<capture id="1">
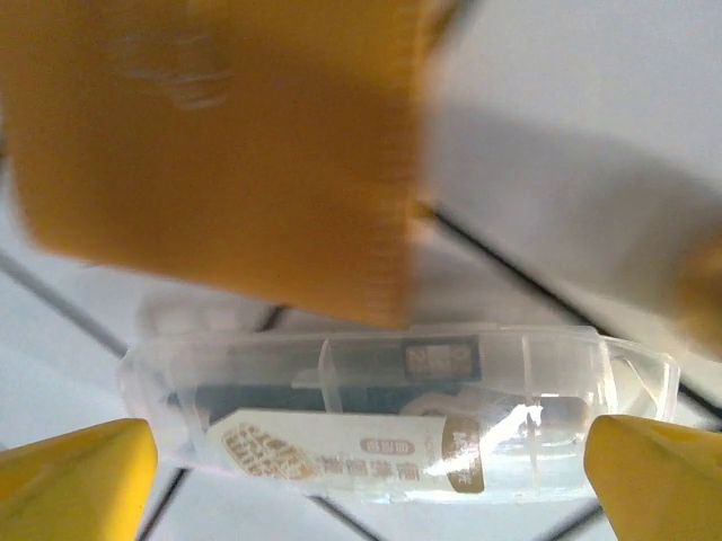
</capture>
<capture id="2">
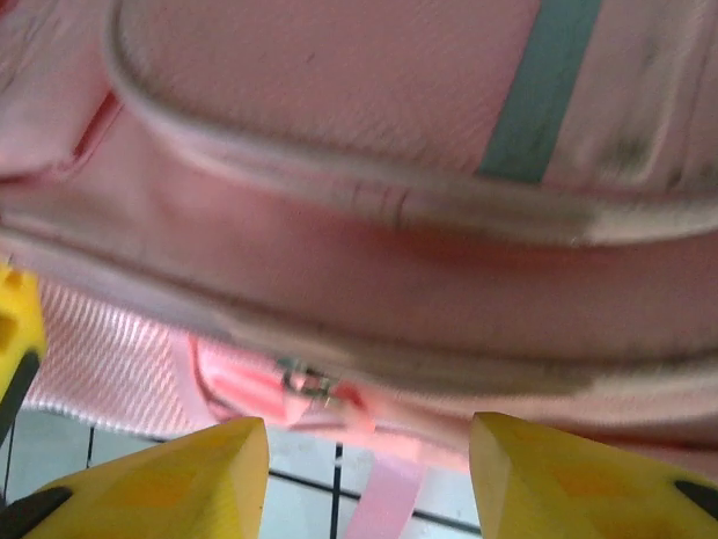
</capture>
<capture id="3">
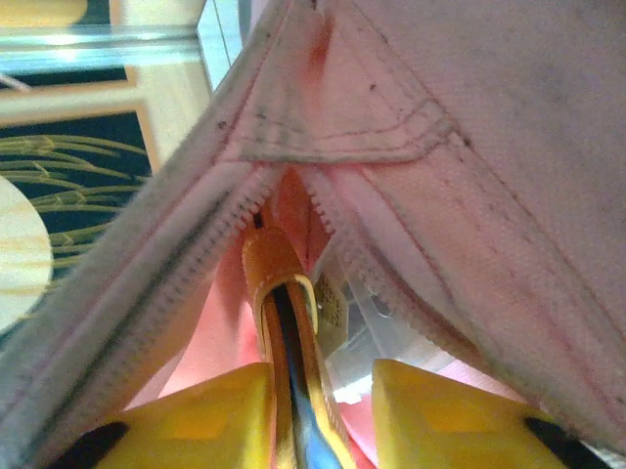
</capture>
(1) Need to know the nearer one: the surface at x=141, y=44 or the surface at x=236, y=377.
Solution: the surface at x=236, y=377
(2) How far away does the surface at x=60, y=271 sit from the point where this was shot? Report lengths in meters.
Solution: approximately 0.562m
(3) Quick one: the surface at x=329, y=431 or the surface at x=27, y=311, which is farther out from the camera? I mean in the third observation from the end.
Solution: the surface at x=27, y=311
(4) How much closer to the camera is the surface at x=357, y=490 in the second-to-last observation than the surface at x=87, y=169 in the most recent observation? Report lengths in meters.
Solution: 0.343m
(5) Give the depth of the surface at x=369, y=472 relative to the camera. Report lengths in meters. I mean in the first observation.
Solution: approximately 0.108m
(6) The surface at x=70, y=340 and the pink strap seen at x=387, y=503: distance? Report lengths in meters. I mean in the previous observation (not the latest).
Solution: approximately 0.158m
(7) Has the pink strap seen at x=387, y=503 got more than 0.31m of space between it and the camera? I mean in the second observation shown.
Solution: no
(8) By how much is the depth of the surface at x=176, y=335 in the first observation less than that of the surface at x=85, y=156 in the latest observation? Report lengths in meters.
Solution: 0.436m
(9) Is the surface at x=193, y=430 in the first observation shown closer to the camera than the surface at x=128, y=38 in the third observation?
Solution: yes
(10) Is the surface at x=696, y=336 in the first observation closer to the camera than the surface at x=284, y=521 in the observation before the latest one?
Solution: yes
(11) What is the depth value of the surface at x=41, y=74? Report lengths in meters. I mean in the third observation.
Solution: approximately 0.540m
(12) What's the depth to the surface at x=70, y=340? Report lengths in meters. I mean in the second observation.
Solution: approximately 0.142m
